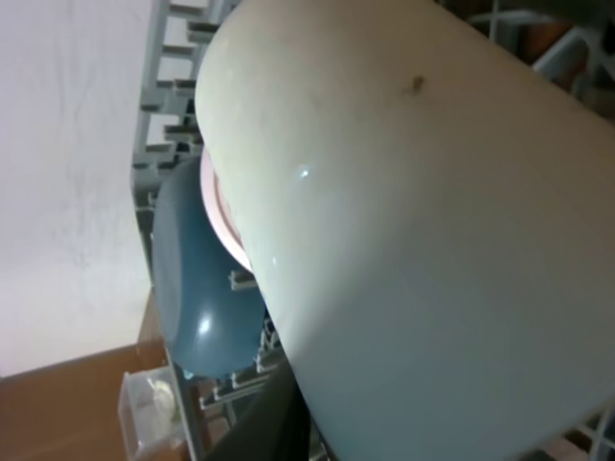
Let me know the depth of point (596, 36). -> 0.138 m.
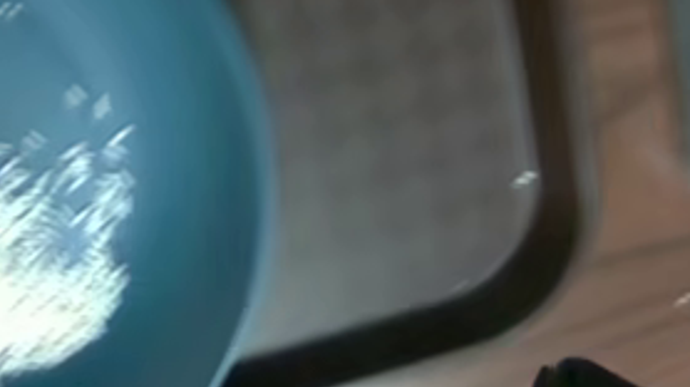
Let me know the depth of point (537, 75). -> 0.274 m.
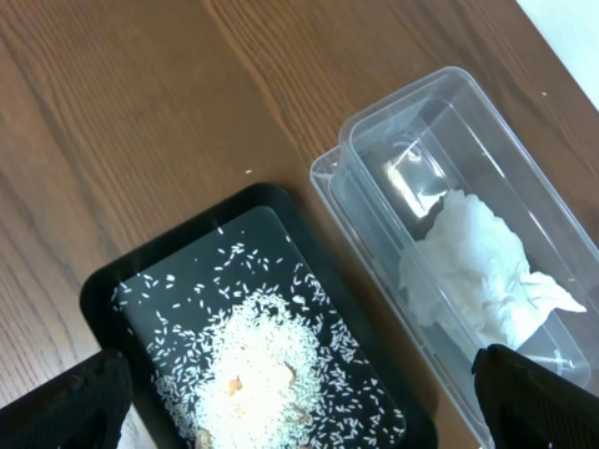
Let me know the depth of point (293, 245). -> 0.388 m.
